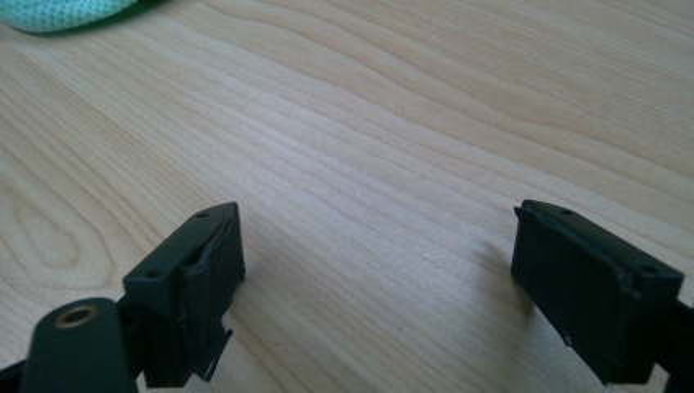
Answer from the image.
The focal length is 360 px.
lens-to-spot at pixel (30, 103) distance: 13.8 cm
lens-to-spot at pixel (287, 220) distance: 12.1 cm
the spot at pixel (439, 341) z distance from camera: 10.3 cm
